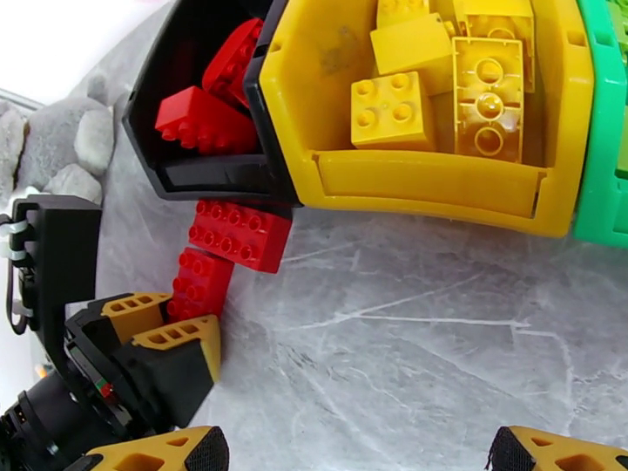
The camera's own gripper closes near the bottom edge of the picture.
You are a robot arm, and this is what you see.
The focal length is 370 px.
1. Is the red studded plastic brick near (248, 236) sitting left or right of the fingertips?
left
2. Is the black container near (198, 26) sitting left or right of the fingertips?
left
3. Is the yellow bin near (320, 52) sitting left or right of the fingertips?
left
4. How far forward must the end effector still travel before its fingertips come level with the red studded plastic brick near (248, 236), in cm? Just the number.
12.6
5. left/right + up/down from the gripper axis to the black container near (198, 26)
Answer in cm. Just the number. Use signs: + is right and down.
(-11.5, -14.6)
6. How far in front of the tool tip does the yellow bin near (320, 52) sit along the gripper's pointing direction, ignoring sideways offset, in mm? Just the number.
115
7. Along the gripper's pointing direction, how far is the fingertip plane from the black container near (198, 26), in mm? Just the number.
199
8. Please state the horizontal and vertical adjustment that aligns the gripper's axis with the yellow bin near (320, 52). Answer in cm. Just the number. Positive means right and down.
(-1.8, -10.4)
